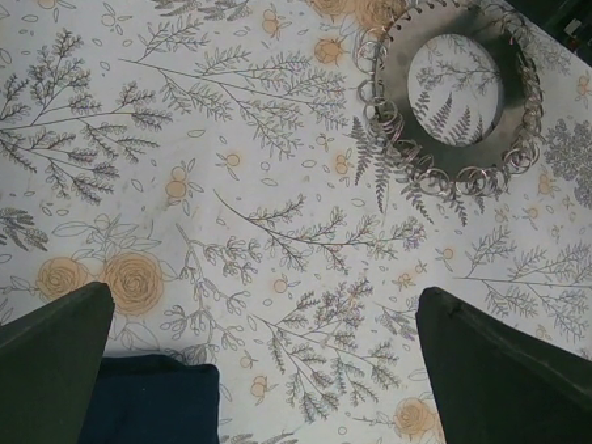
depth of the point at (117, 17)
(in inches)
12.4 in
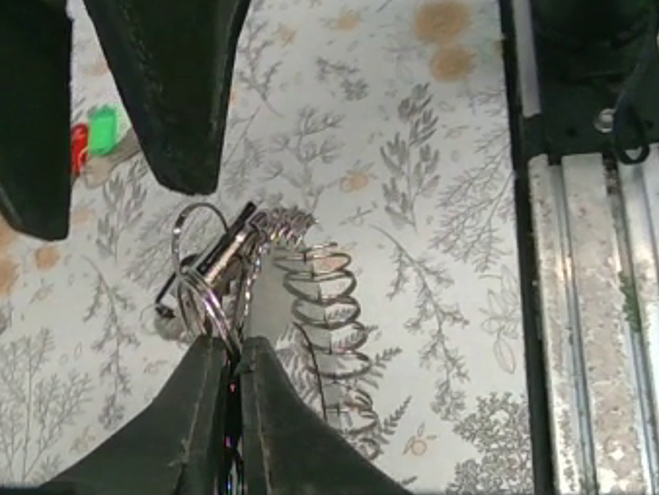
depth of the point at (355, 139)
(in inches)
20.1 in
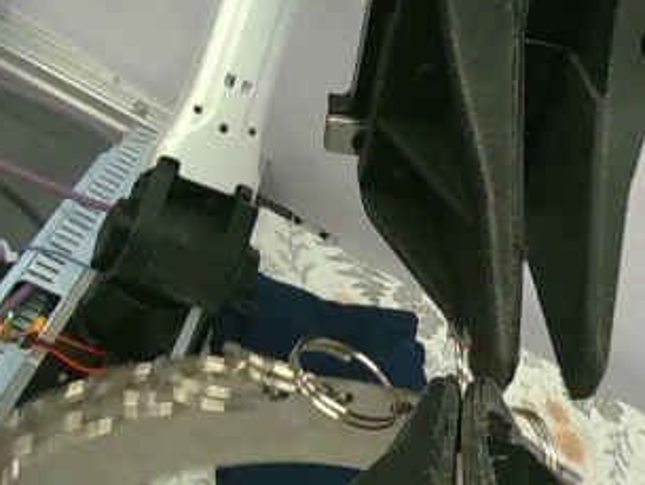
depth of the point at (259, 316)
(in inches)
25.8 in
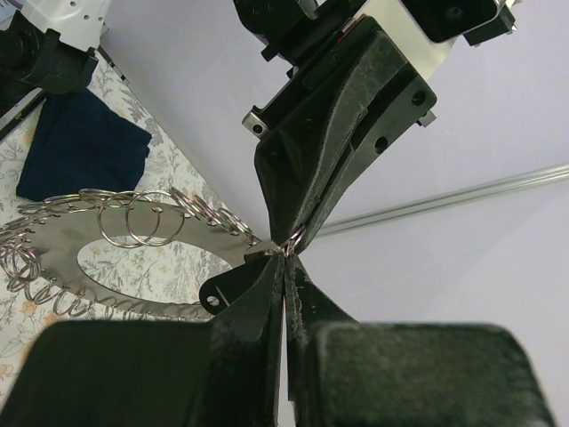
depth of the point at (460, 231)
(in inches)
35.2 in
